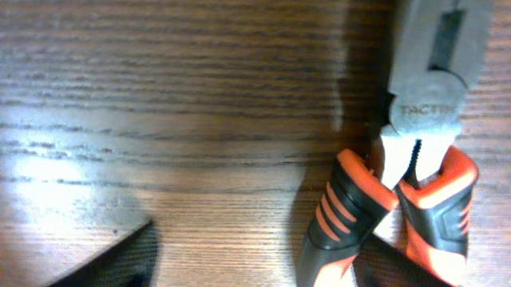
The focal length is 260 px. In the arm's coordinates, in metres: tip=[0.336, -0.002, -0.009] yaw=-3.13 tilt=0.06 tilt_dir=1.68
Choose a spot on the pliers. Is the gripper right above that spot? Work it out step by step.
Pliers: at (416, 166)
Spot straight below the gripper: (252, 232)
Offset right in the image ≈ 0.041 m
Offset up in the image ≈ 0.040 m
Image right, in the arm's axes = (cos(yaw), sin(yaw)) = (cos(-3.13), sin(-3.13)) = (-1.000, -0.012)
Image up, in the arm's axes = (-sin(yaw), cos(yaw)) = (0.012, -1.000)
Move = offset right × image right + offset up × image up = 0.041 × (-1.000, -0.012) + 0.040 × (0.012, -1.000) = (-0.041, -0.040) m
Target = tip + move = (0.336, -0.002) + (-0.041, -0.040) = (0.295, -0.042) m
Distance to move = √((-0.041)² + (-0.040)²) = 0.057 m
Lined up (within 0.02 m)? 0.057 ≥ 0.02, so no
